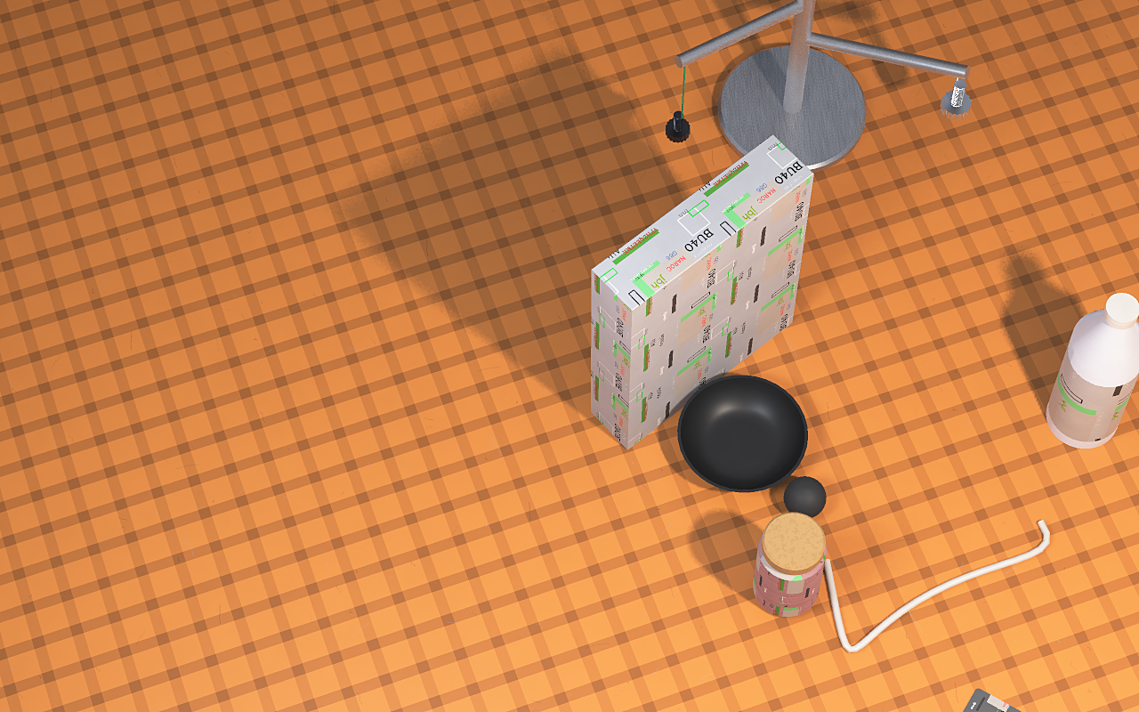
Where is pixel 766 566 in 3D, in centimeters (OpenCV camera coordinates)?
(17.6, 18.7, 236.9)

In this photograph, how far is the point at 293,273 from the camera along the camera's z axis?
8.582 ft

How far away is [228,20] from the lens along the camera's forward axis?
9.039ft

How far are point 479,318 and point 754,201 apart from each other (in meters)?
0.38

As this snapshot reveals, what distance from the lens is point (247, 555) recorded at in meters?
2.48

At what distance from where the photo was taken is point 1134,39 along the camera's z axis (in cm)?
273.8

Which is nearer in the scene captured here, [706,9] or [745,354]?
[745,354]

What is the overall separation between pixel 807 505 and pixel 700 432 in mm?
132

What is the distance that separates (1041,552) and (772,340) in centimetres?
33.0

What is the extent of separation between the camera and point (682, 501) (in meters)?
2.50

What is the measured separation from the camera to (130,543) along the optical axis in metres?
2.48

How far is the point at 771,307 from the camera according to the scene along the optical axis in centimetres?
251.5

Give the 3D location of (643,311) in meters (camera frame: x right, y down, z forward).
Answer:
(0.064, -0.038, 2.298)

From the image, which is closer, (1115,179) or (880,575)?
(880,575)

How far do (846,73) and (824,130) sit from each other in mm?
73

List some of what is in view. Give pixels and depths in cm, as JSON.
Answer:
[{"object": "ball", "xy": [804, 496], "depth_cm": 246.0}, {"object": "bowl", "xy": [742, 433], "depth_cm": 252.8}]

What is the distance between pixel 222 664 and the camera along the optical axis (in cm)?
242.8

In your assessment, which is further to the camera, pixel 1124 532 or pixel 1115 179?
pixel 1115 179
